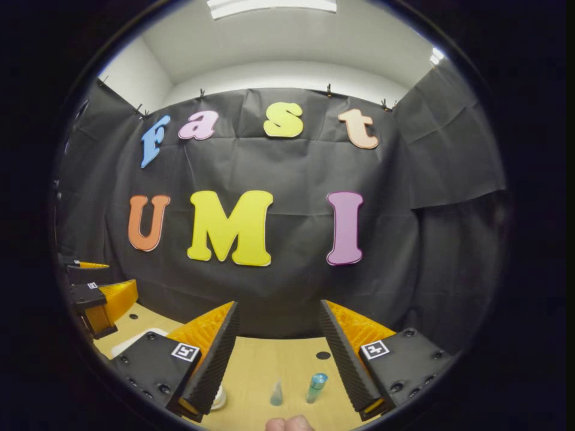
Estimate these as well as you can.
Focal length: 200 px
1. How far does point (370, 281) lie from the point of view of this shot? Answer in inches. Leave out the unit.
30.4
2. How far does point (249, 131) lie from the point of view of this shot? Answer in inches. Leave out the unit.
34.6
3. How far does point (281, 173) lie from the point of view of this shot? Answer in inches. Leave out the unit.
32.5
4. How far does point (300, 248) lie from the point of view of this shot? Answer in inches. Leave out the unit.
29.9
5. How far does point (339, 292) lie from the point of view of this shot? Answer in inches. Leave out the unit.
29.7
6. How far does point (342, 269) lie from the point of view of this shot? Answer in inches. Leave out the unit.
30.2
